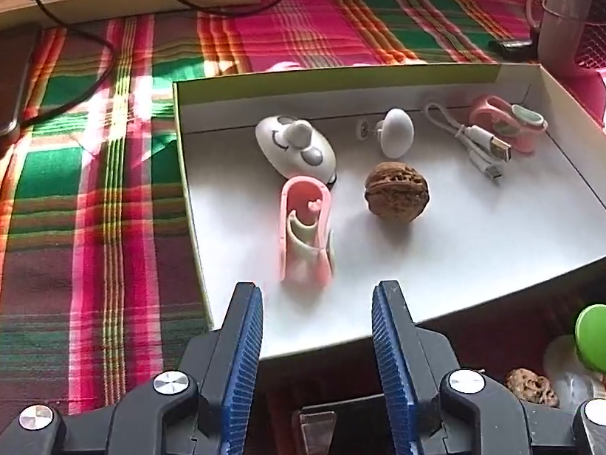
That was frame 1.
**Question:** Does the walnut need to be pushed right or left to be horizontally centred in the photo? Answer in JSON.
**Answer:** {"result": "left"}

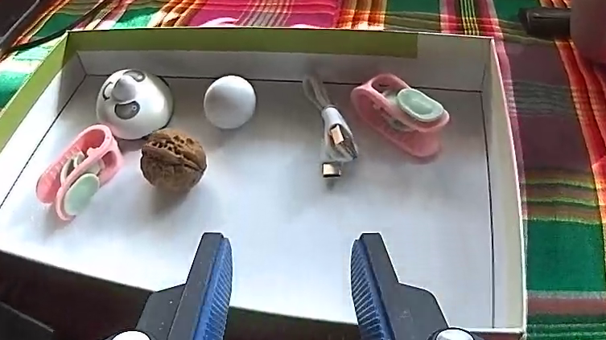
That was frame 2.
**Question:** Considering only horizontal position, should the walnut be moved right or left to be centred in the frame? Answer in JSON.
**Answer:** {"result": "right"}

